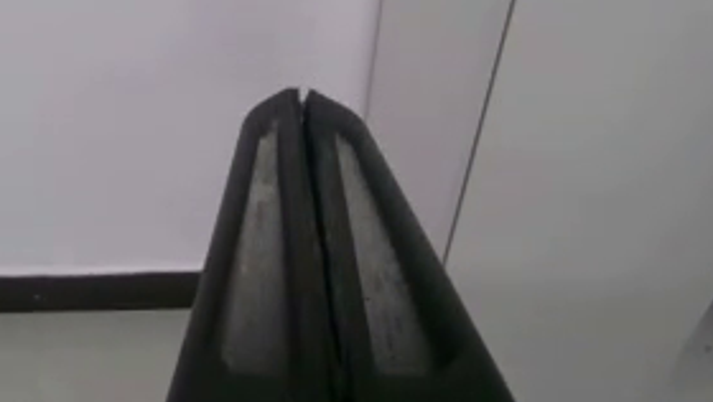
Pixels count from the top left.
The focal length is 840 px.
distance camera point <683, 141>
0.506m
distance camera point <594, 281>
0.600m
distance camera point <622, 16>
0.427m
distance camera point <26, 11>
0.624m
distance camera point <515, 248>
0.552m
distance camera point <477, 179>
0.493m
